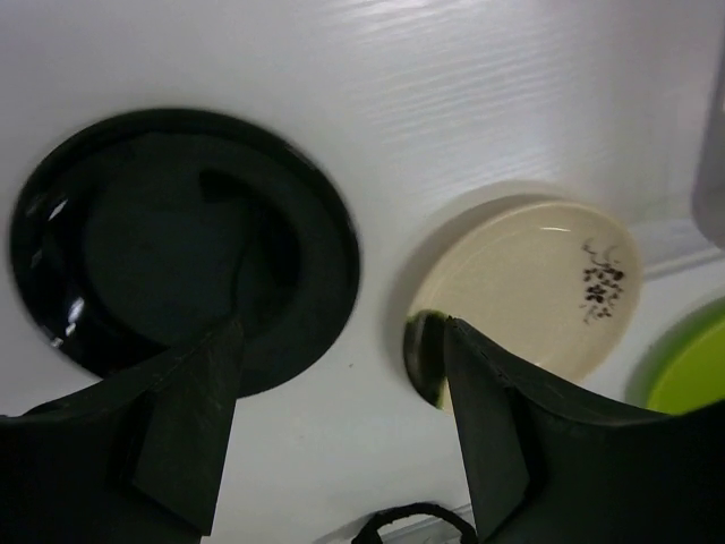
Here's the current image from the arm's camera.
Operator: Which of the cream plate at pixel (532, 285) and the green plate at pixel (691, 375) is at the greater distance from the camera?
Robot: It would be the green plate.
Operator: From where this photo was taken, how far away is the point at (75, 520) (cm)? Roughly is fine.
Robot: Looks like 6 cm.
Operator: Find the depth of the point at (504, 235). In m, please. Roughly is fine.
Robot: Looks like 0.24 m.
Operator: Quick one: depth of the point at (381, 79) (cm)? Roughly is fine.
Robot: Roughly 19 cm from the viewpoint.
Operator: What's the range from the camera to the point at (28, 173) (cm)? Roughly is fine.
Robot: Roughly 18 cm.
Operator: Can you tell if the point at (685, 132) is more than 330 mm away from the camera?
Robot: Nope.
